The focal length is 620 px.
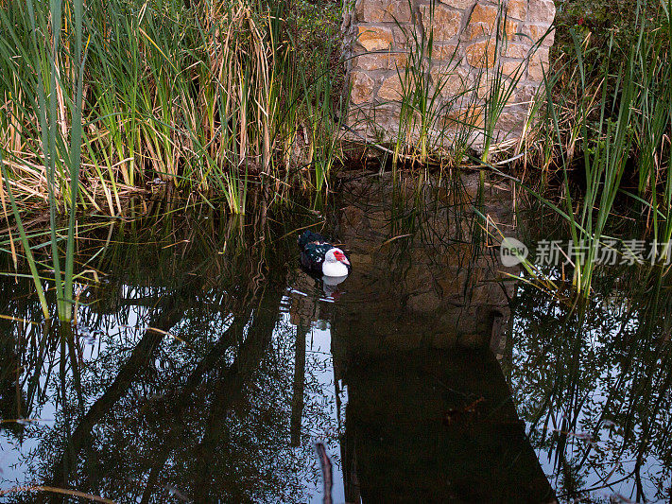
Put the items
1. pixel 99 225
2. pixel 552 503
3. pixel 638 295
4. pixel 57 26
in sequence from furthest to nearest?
pixel 99 225
pixel 638 295
pixel 57 26
pixel 552 503

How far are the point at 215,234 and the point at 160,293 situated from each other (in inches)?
29.3

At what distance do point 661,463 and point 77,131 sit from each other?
1697 millimetres

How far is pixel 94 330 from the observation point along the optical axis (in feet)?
6.56

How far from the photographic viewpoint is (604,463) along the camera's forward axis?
1459 millimetres

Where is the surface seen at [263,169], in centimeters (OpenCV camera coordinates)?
(-46, -52, 395)

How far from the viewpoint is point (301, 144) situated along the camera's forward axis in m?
4.10

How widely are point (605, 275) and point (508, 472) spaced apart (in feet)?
4.68

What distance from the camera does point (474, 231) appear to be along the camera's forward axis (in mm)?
3130

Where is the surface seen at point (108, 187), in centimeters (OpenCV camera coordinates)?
(-118, -33, 321)

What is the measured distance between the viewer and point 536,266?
8.73 ft

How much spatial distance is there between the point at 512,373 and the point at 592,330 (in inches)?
16.7

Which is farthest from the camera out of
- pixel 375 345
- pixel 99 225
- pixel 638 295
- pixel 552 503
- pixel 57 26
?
pixel 99 225

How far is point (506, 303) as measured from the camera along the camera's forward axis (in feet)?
7.62

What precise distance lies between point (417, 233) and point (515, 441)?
65.5 inches

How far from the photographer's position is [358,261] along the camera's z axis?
2.73 meters

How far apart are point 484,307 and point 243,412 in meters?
1.05

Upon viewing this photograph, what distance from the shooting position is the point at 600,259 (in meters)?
2.76

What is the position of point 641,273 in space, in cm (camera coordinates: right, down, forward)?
(127, 9, 259)

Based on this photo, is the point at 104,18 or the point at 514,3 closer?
the point at 104,18

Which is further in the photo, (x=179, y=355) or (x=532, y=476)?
(x=179, y=355)

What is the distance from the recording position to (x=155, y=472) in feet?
4.52

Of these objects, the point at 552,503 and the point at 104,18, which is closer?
the point at 552,503
